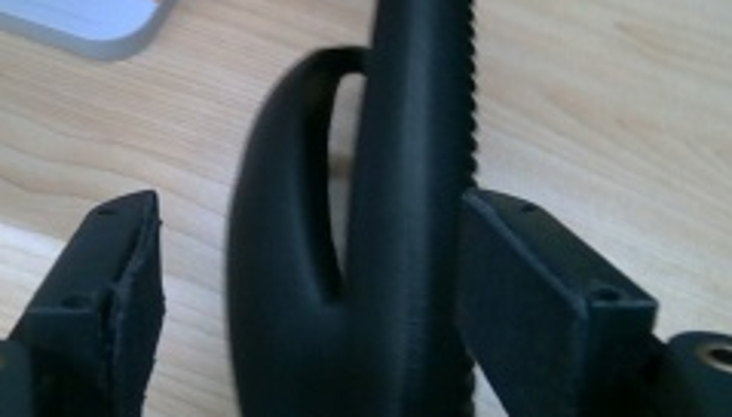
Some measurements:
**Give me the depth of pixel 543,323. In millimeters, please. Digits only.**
80

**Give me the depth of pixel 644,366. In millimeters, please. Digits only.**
76

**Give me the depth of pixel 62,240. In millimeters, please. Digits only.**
226

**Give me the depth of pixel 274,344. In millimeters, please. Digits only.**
136

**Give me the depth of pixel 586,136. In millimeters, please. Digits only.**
289

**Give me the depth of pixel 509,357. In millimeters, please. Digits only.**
88

